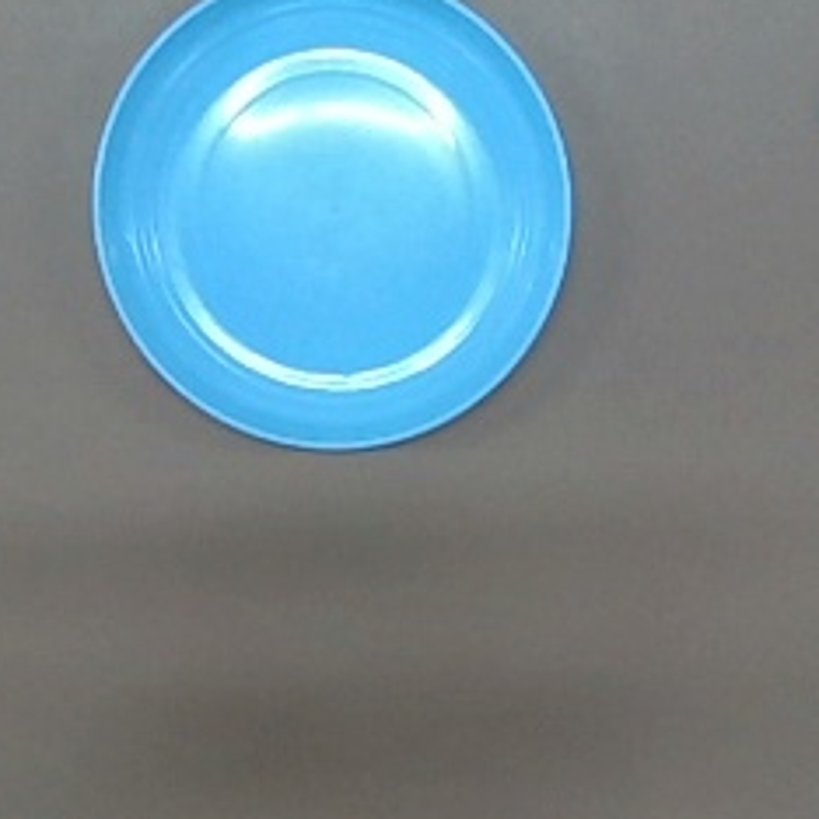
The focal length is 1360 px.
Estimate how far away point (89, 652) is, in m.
0.62
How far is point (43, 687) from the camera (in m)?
0.63
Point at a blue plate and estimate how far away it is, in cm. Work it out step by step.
Pixel: (334, 173)
Edges: (96, 206), (568, 206)
Size in pixels = 568 - 96 = 472 px
True size ≈ 19.7 cm
Distance from the camera = focal length * true size / size in pixels = 1360 * 19.7 / 472 = 56.8 cm
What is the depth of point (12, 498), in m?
0.61
